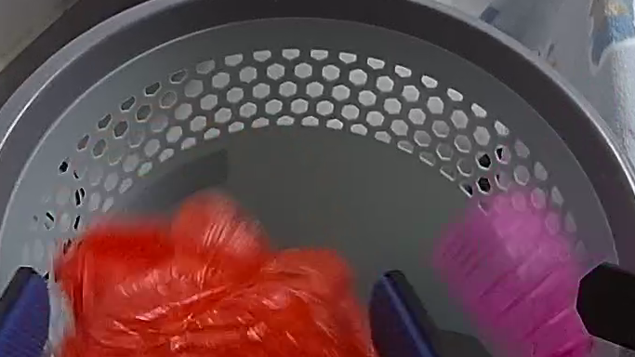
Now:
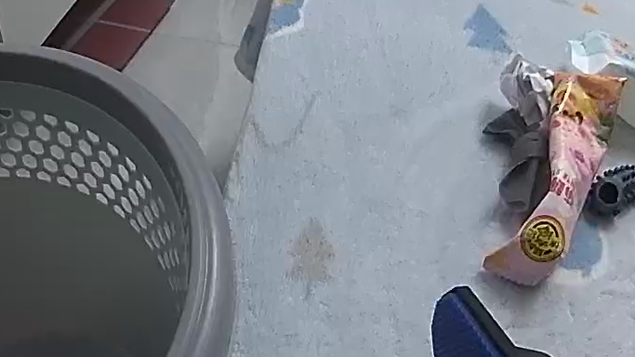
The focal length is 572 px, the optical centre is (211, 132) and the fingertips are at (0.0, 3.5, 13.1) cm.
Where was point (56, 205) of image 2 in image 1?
[381, 169]
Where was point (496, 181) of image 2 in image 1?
out of view
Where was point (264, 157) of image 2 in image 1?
out of view
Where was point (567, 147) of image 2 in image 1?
out of view
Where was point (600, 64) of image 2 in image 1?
out of view
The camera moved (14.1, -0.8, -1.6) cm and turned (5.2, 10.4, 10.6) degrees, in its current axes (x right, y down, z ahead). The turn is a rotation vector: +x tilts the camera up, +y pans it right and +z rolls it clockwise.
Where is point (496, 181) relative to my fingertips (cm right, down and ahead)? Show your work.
In image 1: out of view, so can't triangulate
Depth ≈ 24.9 cm
Right of the camera ≈ 13.7 cm
Down from the camera ≈ 2.4 cm
Offset = (right, down, depth) - fingertips = (13.7, 2.4, 24.9) - (0.0, 3.5, 13.1) = (13.7, -1.1, 11.8) cm
Between the fingers? no
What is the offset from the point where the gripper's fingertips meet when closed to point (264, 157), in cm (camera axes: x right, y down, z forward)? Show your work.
In image 1: out of view, so can't triangulate
Depth ≈ 26.0 cm
Right of the camera = (x - centre x) * depth / focal length = (264 - 211) * 26.0 / 572 = 2.4 cm
Down from the camera = (y - centre y) * depth / focal length = (157 - 132) * 26.0 / 572 = 1.1 cm
Offset = (right, down, depth) - fingertips = (2.4, 1.1, 26.0) - (0.0, 3.5, 13.1) = (2.4, -2.4, 12.9) cm
Between the fingers? no
